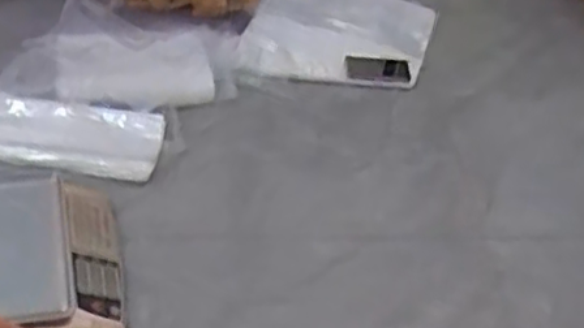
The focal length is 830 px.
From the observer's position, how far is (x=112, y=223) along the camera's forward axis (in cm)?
157.2

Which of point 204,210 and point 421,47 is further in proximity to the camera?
point 421,47

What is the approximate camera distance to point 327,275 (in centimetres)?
157.3

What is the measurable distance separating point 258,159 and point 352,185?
0.21 m

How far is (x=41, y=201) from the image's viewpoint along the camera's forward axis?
1542mm

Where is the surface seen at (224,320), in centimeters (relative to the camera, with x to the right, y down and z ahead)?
(-12.1, 28.2, 149.1)

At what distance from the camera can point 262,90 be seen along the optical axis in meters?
1.94

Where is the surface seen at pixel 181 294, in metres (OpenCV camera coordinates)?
(-0.202, 0.240, 1.515)

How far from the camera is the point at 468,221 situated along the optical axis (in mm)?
1679

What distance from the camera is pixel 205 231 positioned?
1.64 metres

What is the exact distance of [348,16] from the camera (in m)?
2.03

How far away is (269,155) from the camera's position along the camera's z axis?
69.33 inches

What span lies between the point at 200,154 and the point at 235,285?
33.7 cm

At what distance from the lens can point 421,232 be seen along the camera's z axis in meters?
1.67

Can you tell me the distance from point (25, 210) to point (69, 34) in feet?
1.87

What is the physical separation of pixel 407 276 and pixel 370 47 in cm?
60.3

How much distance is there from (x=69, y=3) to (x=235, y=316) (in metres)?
0.95

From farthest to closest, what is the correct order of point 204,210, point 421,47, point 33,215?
point 421,47 > point 204,210 > point 33,215

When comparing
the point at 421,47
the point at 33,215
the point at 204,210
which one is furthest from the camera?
the point at 421,47

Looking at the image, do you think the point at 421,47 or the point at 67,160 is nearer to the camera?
the point at 67,160

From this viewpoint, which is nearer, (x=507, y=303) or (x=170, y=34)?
(x=507, y=303)

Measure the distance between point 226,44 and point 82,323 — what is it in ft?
2.52

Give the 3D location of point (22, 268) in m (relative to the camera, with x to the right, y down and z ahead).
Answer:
(-0.479, 0.187, 1.464)
